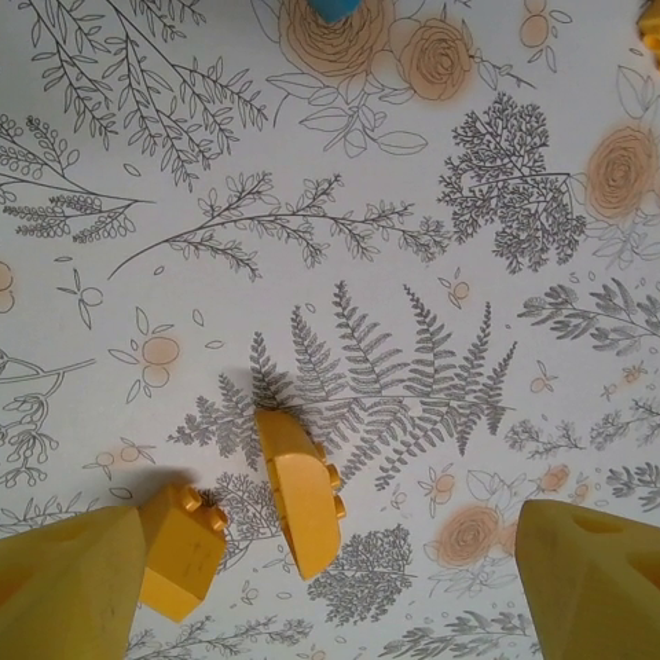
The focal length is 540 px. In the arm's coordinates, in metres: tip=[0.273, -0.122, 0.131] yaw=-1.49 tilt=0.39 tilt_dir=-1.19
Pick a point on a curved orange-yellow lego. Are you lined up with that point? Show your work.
Curved orange-yellow lego: at (300, 490)
Where the gripper would land: (211, 326)
Offset right in the picture ≈ 0.021 m
Offset up in the picture ≈ -0.058 m
Picture right, in the arm's axes = (cos(yaw), sin(yaw)) = (cos(-1.49), sin(-1.49)) = (0.081, -0.997)
Picture up, in the arm's axes = (-sin(yaw), cos(yaw)) = (0.997, 0.081)
Move = offset right × picture right + offset up × picture up = 0.021 × (0.081, -0.997) + (-0.058) × (0.997, 0.081) = (-0.056, -0.026) m
Target = tip + move = (0.273, -0.122) + (-0.056, -0.026) = (0.217, -0.148) m
Length of the move = √((-0.056)² + (-0.026)²) = 0.062 m
Lined up (within 0.02 m)? 0.062 ≥ 0.02, so no
